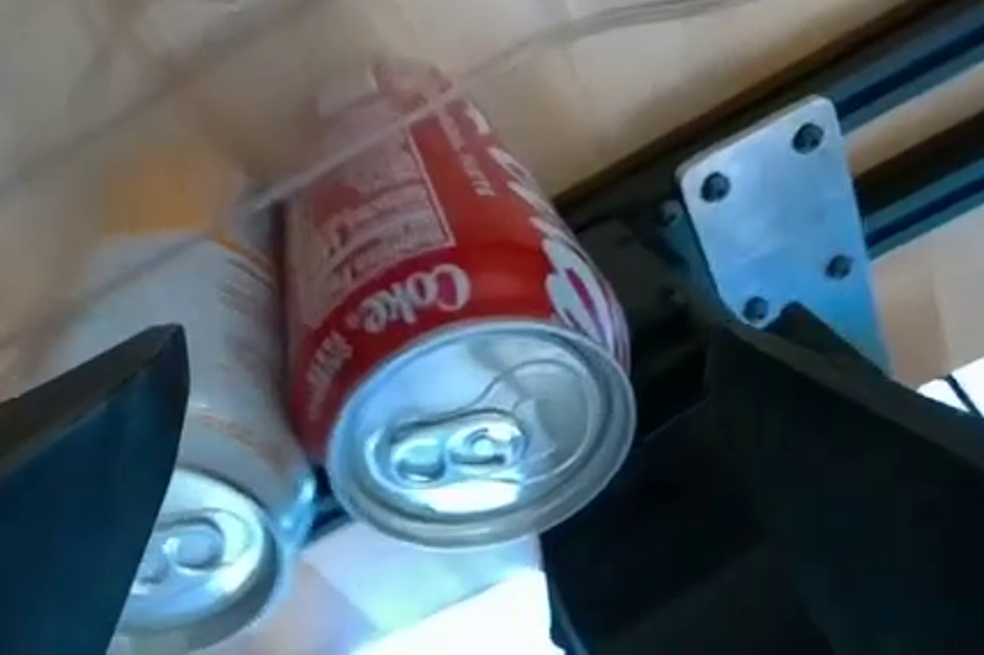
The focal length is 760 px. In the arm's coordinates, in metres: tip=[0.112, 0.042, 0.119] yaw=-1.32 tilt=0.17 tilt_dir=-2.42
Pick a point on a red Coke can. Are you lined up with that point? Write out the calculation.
Red Coke can: pixel (442, 368)
Spot straight below the gripper: (453, 312)
Offset right in the picture ≈ -0.002 m
Offset up in the picture ≈ -0.010 m
Picture right, in the arm's axes = (cos(yaw), sin(yaw)) = (cos(-1.32), sin(-1.32)) = (0.248, -0.969)
Picture up, in the arm's axes = (-sin(yaw), cos(yaw)) = (0.969, 0.248)
Move = offset right × picture right + offset up × picture up = -0.002 × (0.248, -0.969) + (-0.010) × (0.969, 0.248) = (-0.010, -0.001) m
New position = tip + move = (0.112, 0.042) + (-0.010, -0.001) = (0.102, 0.041) m
Distance to move = √((-0.010)² + (-0.001)²) = 0.010 m
Lined up (within 0.02 m)? 0.010 < 0.02, so yes
